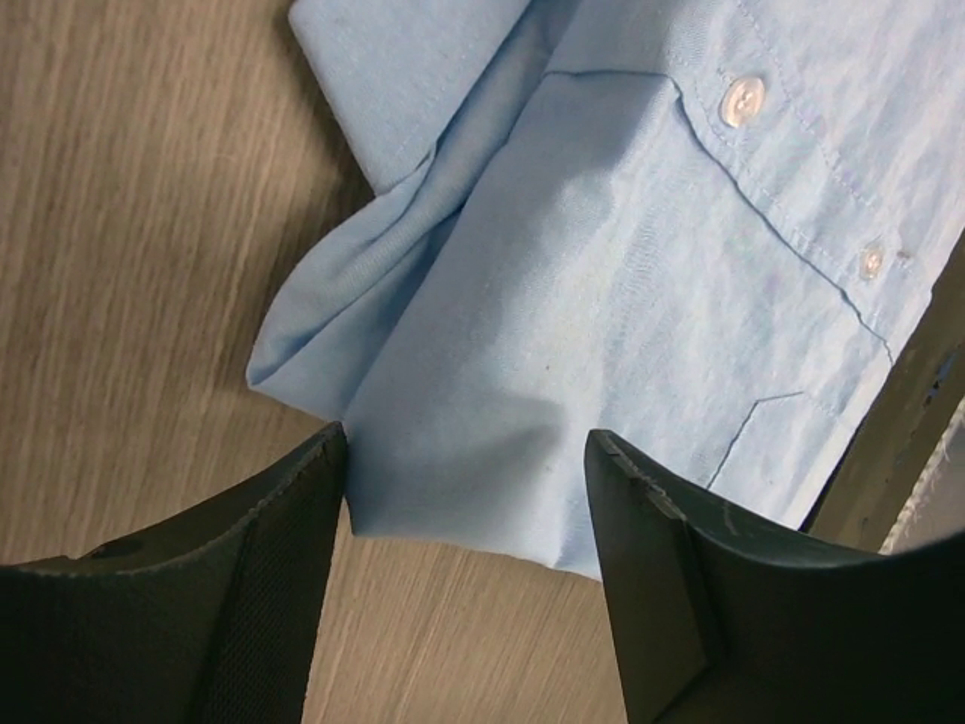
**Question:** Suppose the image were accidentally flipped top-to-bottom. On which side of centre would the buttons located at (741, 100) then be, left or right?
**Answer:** Right

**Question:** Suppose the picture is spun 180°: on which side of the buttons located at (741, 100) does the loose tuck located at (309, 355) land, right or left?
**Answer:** Right

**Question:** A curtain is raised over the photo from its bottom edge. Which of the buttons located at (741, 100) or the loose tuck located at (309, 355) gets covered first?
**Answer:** The loose tuck

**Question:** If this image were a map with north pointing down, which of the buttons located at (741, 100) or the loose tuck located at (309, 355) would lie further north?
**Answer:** The loose tuck

